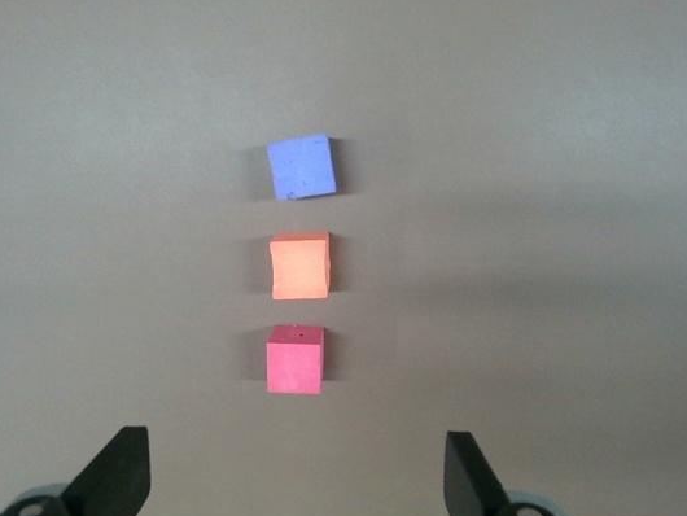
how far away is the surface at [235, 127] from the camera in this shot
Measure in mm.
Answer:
563 millimeters or so.
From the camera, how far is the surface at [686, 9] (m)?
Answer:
Somewhere near 0.534 meters.
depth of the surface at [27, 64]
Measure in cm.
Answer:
About 55.3 centimeters from the camera.
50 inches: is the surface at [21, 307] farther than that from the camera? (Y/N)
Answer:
N
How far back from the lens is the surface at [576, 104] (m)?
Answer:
It's 0.553 meters away.
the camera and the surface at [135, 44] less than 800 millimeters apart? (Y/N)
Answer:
Y
